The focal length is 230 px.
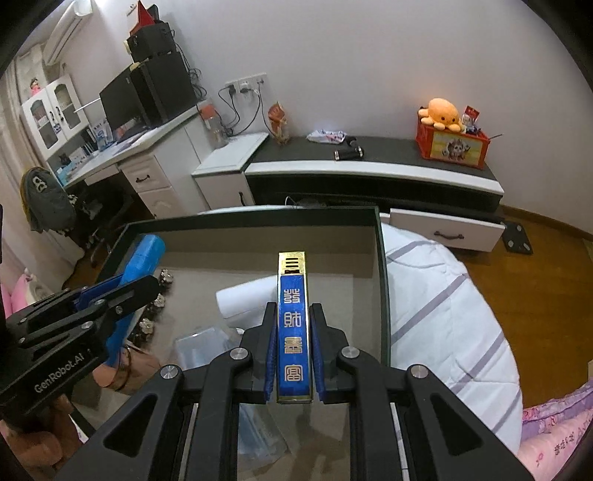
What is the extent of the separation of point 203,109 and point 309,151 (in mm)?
626

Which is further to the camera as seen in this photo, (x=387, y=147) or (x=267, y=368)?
(x=387, y=147)

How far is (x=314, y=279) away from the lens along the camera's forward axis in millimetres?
198

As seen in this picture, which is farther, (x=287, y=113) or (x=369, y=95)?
(x=287, y=113)

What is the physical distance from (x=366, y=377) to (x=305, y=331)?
4.2 centimetres

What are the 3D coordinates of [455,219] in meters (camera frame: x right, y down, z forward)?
(0.687, -0.143, 0.773)

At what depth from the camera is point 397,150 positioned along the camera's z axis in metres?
0.885

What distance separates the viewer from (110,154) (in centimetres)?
92.5

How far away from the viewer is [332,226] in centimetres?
18.3

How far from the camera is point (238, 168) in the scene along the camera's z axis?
3.124ft

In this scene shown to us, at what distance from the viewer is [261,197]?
1072 millimetres

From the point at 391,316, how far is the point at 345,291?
0.044 m

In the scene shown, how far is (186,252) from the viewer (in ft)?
0.782

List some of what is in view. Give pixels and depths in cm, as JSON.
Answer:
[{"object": "blue-and-gold slim case", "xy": [293, 326], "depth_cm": 10.3}]

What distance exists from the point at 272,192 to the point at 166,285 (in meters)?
0.868

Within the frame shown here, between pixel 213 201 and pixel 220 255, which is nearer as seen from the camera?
pixel 220 255

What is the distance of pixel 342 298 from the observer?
18.2 centimetres

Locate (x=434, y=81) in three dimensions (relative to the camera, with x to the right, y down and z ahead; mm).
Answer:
(655, -792, 668)
